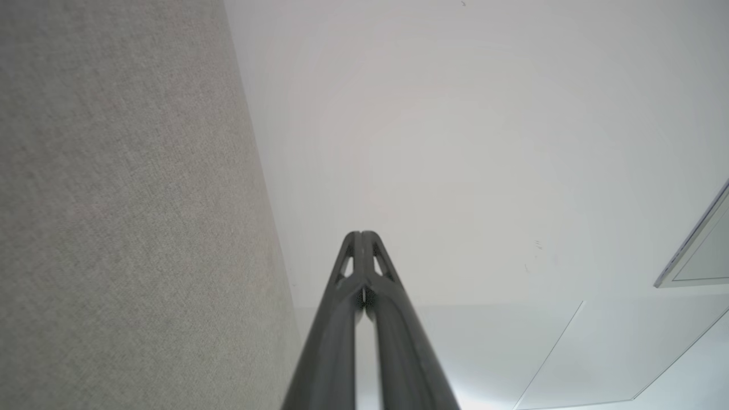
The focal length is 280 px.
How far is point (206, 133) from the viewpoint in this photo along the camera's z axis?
25.3cm

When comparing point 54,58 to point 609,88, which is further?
point 609,88

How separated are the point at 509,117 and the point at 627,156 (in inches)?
10.17

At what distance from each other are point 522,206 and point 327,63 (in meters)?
0.489

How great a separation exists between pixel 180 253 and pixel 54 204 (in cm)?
9.4

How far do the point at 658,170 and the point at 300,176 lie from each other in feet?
2.399

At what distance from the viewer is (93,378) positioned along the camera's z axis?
141 mm

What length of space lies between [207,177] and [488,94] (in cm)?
46.1

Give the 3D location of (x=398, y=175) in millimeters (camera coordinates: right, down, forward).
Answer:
(73, -39, 580)

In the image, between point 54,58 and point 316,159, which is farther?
point 316,159

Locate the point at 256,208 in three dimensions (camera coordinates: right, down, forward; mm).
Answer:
(-141, 19, 373)

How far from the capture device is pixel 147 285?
7.04 inches

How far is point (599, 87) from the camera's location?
1.529 feet

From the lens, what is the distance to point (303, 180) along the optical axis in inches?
23.59

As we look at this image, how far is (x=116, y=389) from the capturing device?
0.155 meters

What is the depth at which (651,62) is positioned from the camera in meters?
0.444

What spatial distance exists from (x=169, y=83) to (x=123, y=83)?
1.71 inches

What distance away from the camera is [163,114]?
0.653 ft

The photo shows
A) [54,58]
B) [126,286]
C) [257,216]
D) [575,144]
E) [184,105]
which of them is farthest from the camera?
[575,144]

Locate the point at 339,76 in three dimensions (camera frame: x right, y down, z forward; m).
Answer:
(-0.041, -0.208, 0.494)

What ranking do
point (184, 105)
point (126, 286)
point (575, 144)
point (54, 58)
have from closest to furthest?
1. point (54, 58)
2. point (126, 286)
3. point (184, 105)
4. point (575, 144)

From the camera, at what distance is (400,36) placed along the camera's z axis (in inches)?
18.00
